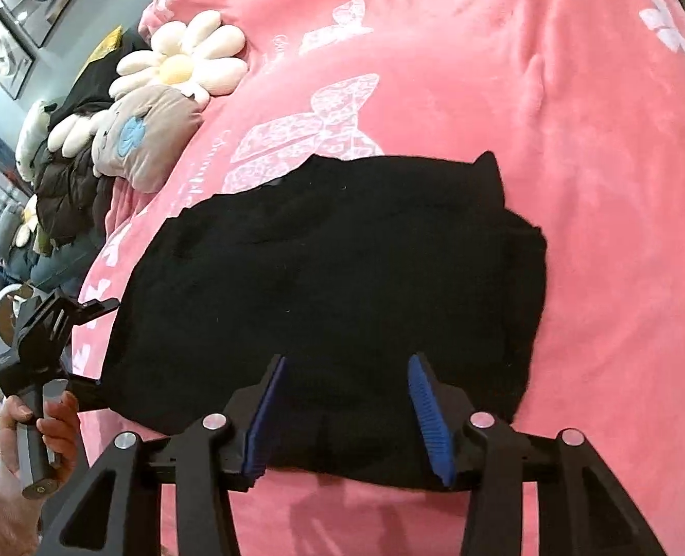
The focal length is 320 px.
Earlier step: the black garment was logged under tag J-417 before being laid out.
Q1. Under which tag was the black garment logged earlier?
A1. J-417

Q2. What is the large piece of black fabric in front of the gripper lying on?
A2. A pink blanket with white patterns

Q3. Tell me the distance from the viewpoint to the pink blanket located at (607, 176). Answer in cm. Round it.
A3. ~22 centimeters

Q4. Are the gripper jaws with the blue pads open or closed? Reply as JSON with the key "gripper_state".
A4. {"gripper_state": "open"}

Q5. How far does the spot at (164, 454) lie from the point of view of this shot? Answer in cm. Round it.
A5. ~7 centimeters

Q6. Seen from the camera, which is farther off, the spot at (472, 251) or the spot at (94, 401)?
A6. The spot at (94, 401)

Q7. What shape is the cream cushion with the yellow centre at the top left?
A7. A flower (daisy)

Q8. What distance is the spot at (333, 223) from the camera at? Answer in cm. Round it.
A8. ~25 centimeters

